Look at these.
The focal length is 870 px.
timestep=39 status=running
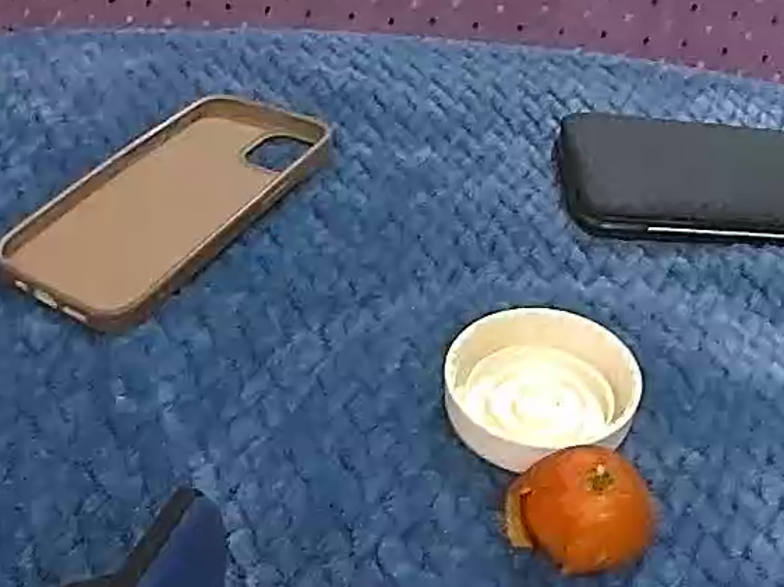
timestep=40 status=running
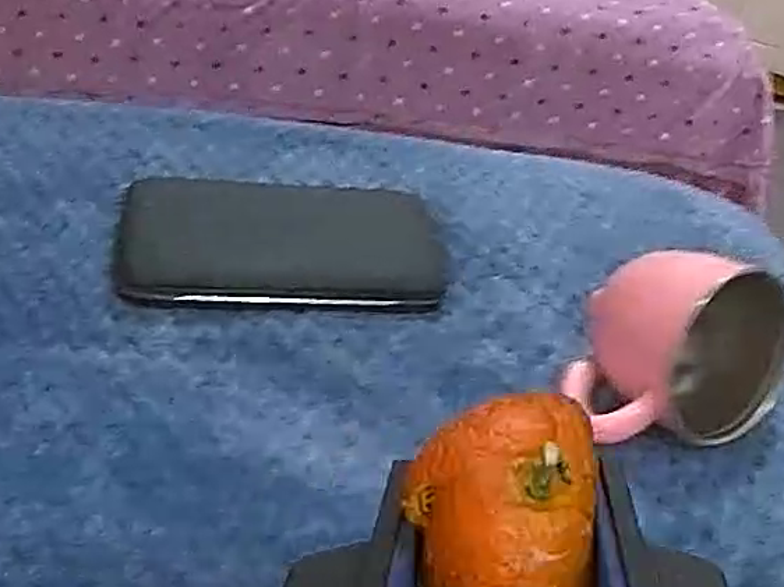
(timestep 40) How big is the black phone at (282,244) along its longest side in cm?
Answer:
I'd put the black phone at (282,244) at 15.5 cm.
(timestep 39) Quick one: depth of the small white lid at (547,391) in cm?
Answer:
The camera is 27.0 cm from the small white lid at (547,391).
